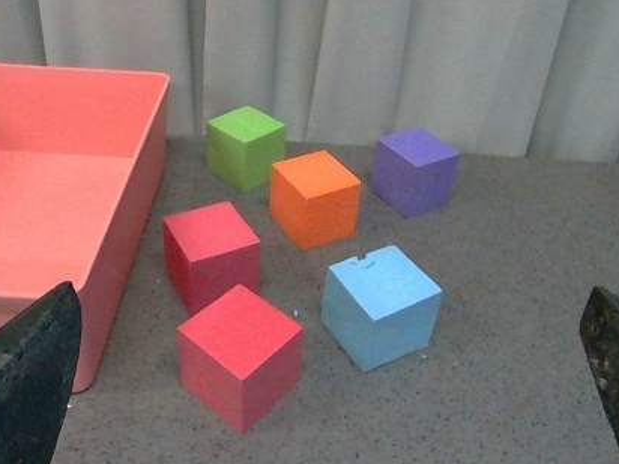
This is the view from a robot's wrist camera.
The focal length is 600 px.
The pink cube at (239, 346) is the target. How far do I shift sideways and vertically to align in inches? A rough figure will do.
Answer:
Left: 1 inch, down: 8 inches
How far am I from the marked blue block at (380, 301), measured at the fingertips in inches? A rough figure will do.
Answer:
About 13 inches
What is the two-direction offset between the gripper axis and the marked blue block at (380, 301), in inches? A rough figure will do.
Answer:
Right: 3 inches; down: 8 inches
